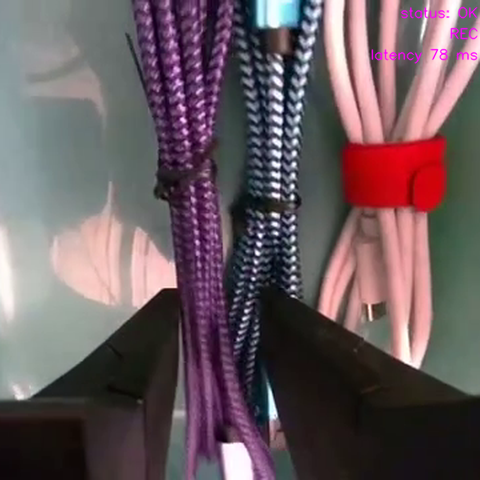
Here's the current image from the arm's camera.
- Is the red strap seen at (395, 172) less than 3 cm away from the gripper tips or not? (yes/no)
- No.
